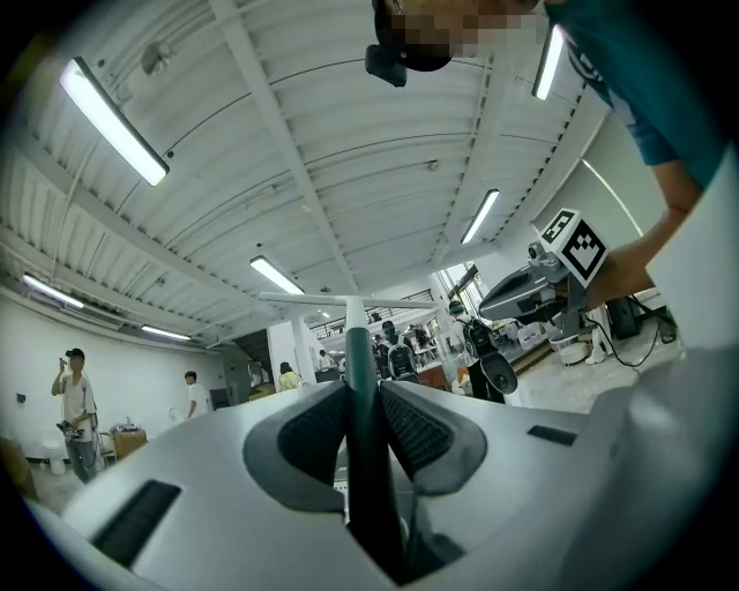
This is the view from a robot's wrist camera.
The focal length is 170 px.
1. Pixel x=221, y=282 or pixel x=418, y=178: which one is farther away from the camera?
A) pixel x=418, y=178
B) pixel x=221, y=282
B)
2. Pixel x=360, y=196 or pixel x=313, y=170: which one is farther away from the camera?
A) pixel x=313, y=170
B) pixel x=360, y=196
B)
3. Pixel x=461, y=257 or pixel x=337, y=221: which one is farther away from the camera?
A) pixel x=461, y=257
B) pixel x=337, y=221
A)
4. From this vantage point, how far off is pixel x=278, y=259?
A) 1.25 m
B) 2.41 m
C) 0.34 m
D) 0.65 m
B)
